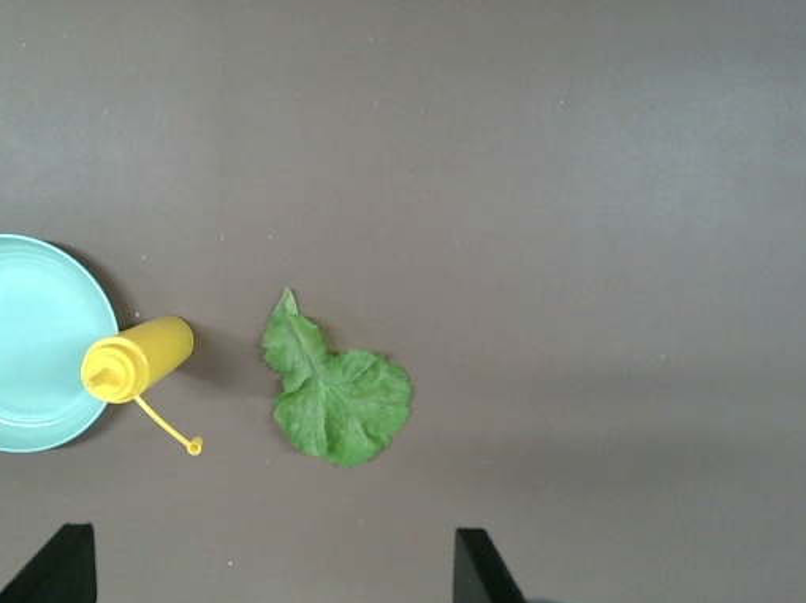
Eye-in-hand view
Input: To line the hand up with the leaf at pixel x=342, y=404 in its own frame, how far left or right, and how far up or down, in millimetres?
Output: right by 34mm, down by 63mm
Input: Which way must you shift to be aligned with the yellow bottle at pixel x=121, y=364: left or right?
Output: left
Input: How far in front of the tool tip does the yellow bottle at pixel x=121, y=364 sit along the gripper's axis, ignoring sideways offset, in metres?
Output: 0.252m
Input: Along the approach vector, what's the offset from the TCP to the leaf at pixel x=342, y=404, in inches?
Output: 15.3in
